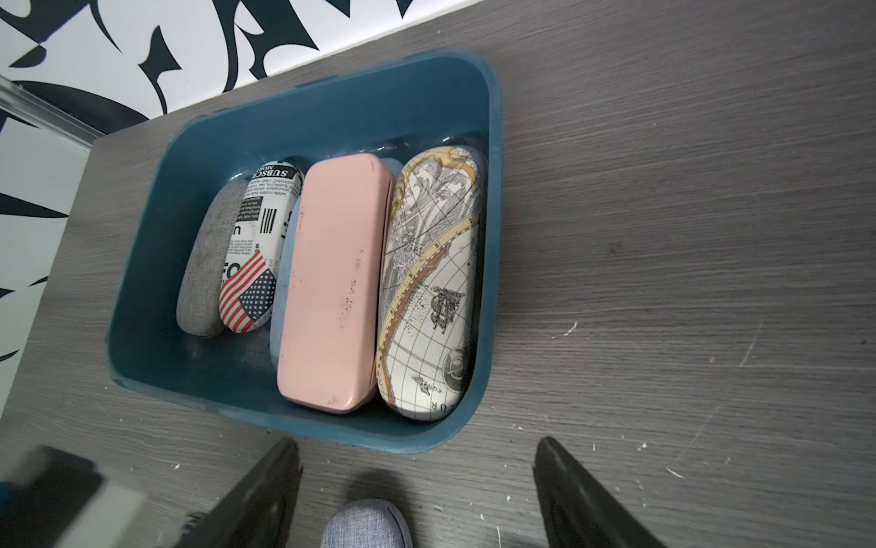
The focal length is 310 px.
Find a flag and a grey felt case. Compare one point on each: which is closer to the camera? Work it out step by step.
Flag: at (249, 293), depth ≈ 27.4 cm
Grey felt case: at (203, 265), depth ≈ 30.4 cm
Comparison: 27.4 < 30.4
Closer to the camera: flag
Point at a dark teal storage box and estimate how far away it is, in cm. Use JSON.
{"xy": [331, 109], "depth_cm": 27.1}
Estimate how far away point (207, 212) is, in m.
0.340
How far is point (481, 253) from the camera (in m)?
0.178
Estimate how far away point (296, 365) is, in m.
0.207
